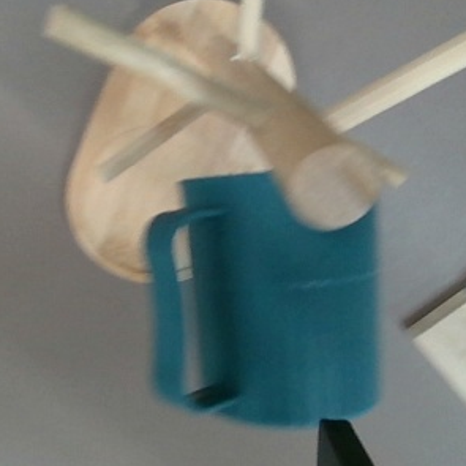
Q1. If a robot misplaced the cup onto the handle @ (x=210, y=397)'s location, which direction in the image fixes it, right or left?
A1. right

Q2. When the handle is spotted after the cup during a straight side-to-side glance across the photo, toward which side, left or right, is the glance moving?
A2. left

